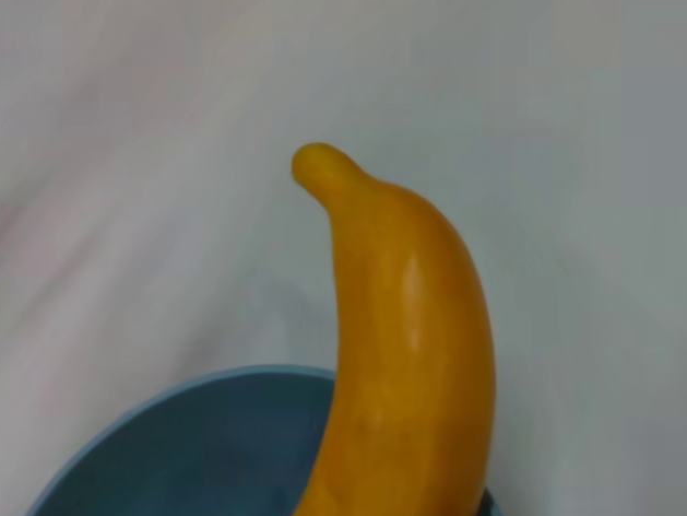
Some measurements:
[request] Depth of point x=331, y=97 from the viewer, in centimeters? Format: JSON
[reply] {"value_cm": 41.3}
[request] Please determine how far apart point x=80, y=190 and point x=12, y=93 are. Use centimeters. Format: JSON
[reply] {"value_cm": 15.5}
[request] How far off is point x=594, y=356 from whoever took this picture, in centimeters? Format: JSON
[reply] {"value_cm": 27.4}
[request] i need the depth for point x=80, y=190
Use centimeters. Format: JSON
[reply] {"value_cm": 43.8}
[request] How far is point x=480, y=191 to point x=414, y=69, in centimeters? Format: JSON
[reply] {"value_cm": 10.7}
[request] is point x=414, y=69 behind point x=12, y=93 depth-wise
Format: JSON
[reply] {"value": false}
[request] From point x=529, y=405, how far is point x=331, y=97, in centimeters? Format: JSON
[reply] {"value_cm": 23.0}
